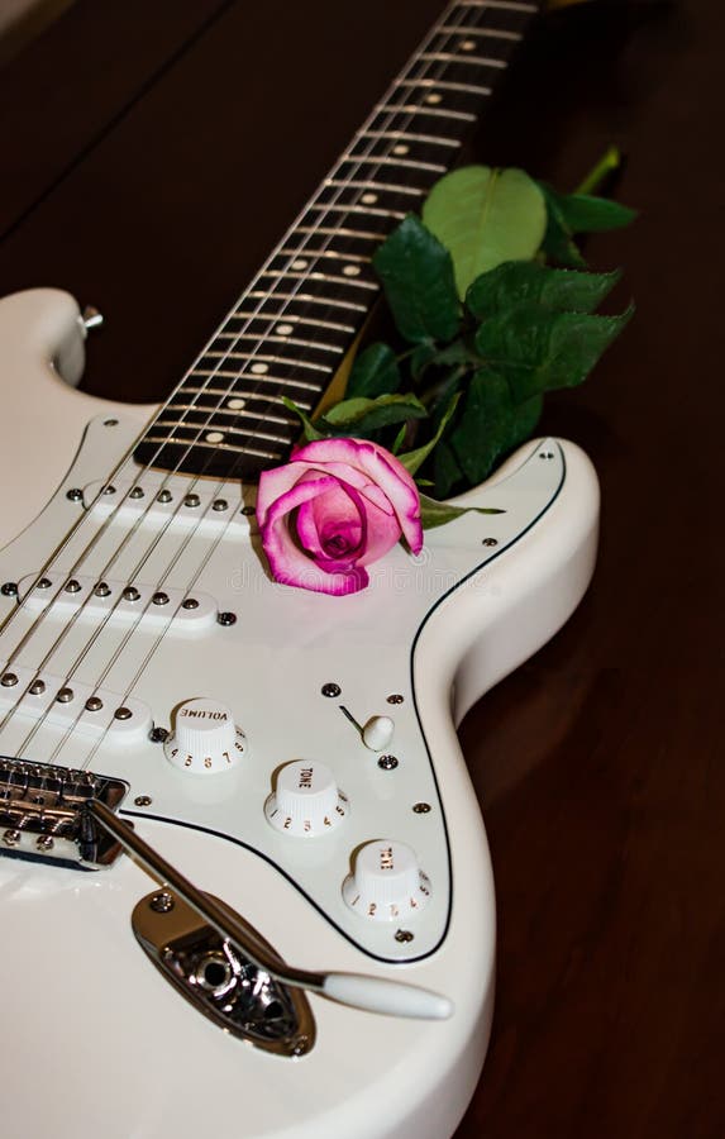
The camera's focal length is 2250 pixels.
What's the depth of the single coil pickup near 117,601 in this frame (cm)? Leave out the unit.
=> 86.8
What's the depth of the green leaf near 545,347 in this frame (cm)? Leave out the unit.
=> 92.1
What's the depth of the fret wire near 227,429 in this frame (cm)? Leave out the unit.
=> 94.4
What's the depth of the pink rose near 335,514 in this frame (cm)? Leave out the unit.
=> 82.9
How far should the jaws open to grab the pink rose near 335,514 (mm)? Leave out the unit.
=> 60
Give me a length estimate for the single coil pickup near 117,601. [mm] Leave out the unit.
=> 78
